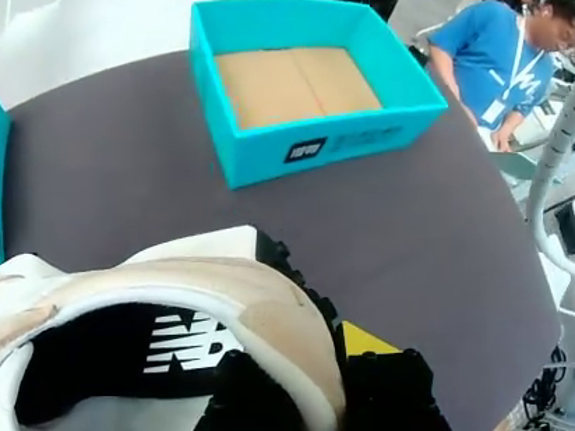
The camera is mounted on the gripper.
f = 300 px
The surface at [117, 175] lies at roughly 39.6 centimeters from the camera.
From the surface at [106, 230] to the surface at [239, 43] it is 41.6 centimeters.
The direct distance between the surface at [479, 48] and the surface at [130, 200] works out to 117.1 centimeters.
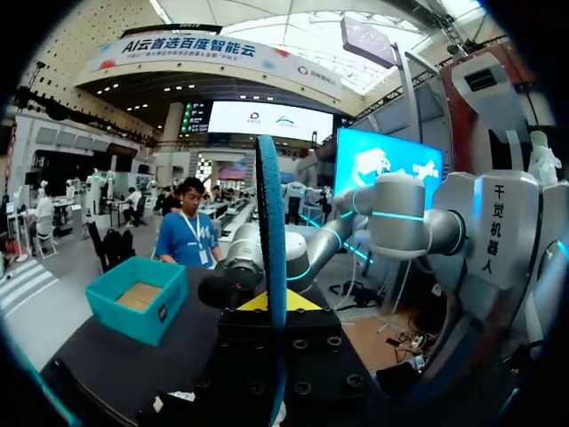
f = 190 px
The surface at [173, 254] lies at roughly 126.8 centimeters from the camera.
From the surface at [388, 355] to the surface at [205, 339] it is 154.5 centimeters.
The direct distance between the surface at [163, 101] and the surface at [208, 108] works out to 228.8 centimeters.
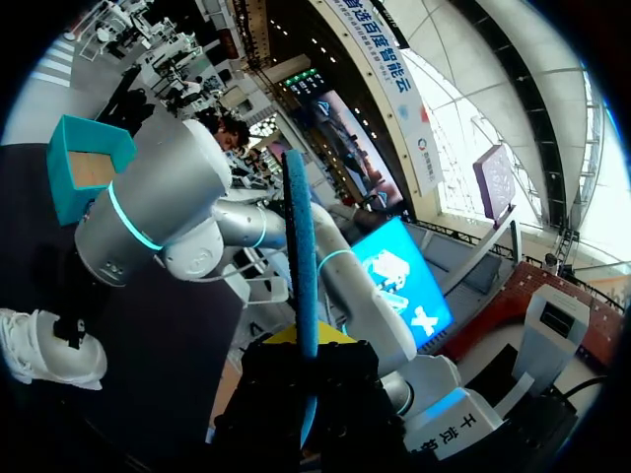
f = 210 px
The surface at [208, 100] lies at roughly 485.6 centimeters from the camera.
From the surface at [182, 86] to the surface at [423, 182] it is 816.4 centimeters.
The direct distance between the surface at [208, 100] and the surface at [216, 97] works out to 49.3 centimeters.
